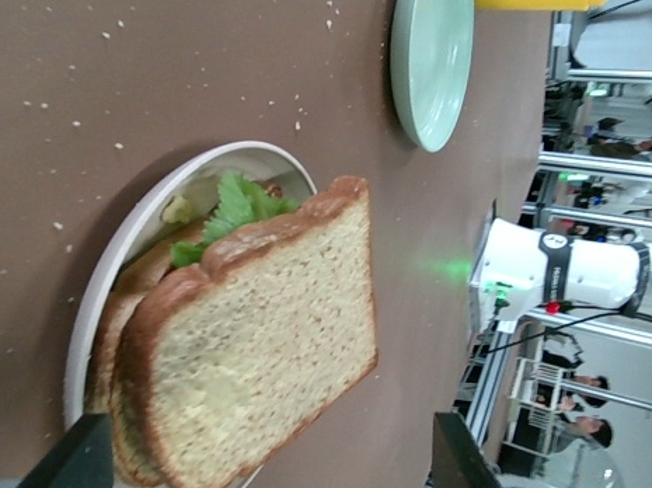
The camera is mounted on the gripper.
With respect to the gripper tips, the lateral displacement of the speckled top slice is 1 cm to the left.
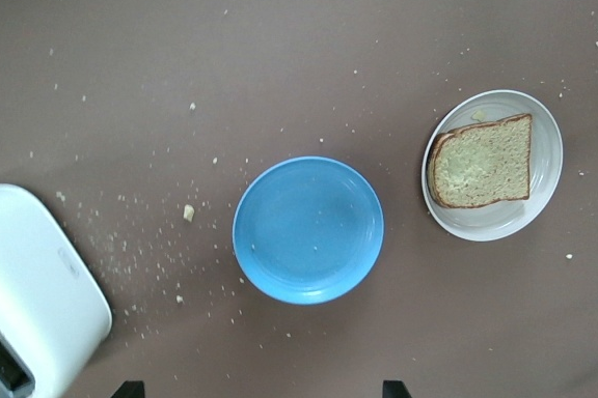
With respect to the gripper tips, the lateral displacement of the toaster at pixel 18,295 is 25 cm to the left.
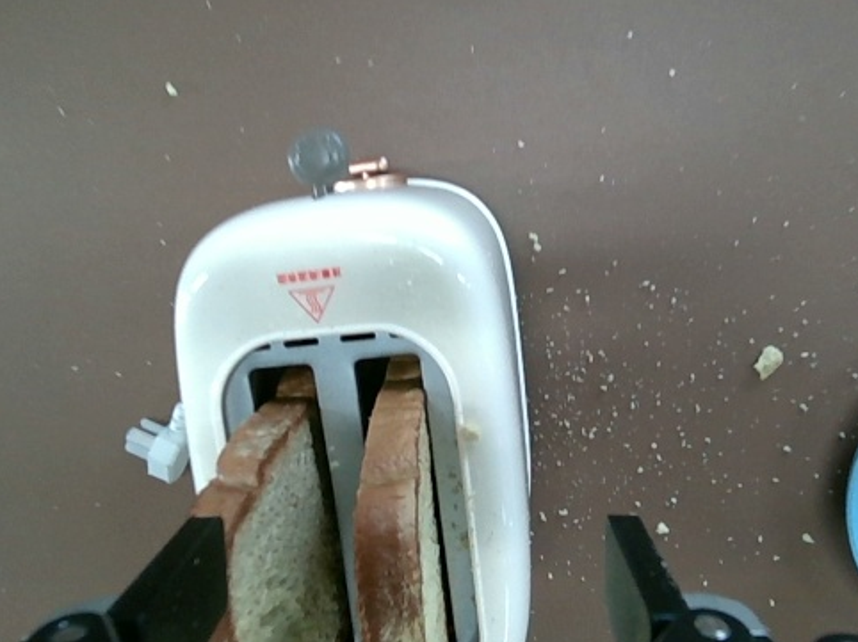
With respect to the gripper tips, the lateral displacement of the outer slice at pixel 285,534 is 5 cm to the left.
